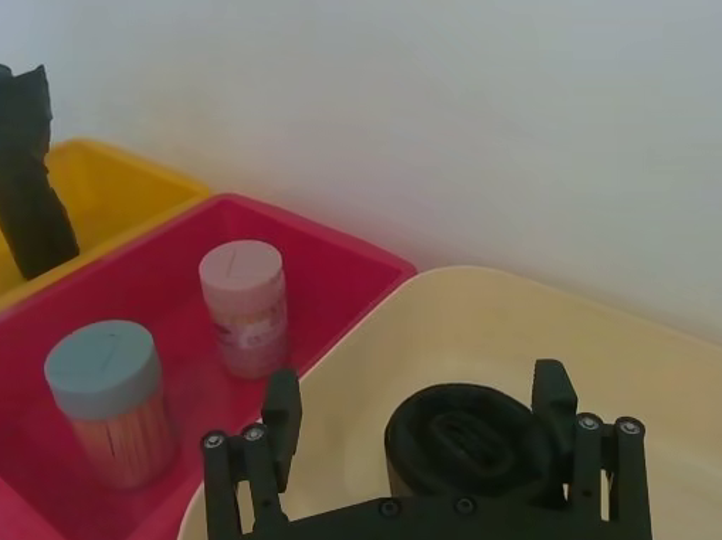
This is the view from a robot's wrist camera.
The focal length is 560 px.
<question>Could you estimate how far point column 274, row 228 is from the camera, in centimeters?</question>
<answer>approximately 41 centimeters</answer>
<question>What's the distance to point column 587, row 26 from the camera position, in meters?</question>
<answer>approximately 0.28 meters</answer>
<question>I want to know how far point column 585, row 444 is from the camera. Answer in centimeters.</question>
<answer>approximately 14 centimeters</answer>
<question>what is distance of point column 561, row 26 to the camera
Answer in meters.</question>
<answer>approximately 0.29 meters</answer>
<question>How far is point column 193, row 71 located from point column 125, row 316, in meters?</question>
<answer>approximately 0.21 meters</answer>
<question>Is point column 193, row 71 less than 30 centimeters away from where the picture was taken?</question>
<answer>no</answer>
